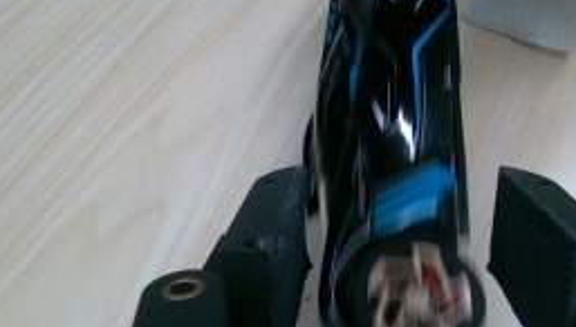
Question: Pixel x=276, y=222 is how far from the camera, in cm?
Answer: It's 7.7cm away.

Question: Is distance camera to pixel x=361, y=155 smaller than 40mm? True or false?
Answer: False

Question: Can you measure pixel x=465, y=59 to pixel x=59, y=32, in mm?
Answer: Just about 167mm.

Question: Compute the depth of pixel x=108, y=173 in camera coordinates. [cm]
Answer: 17.9cm, roughly.

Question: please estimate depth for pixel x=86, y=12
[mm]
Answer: About 223mm.

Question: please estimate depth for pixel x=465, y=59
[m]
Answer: 0.178m, roughly.

